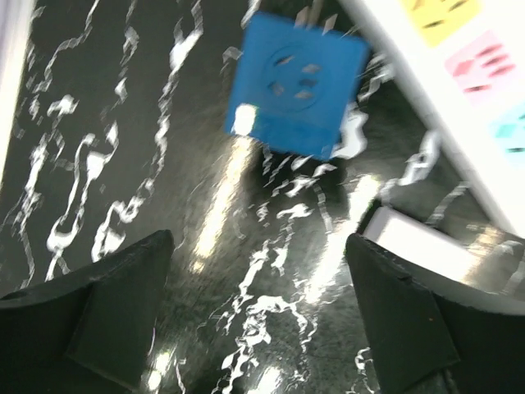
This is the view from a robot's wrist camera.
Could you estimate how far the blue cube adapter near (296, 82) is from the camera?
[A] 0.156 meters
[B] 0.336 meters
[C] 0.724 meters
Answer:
A
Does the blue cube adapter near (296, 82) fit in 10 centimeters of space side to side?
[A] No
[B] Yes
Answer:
B
